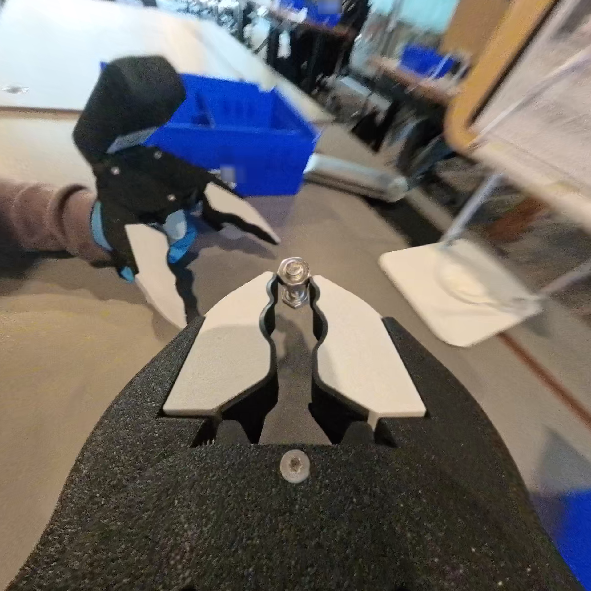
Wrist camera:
<question>Give me the depth of the point at (195, 399).
[A] 37 mm [B] 65 mm [C] 21 mm</question>
<answer>[B]</answer>
<question>Judging from the image, how far is the point at (317, 440) from the point at (395, 549)?
[A] 63 mm [B] 91 mm [C] 133 mm [D] 194 mm</question>
<answer>[D]</answer>
<question>Does the camera see the point at (111, 66) from a shorter distance than the point at (523, 466)?
[A] No [B] Yes</question>
<answer>[B]</answer>
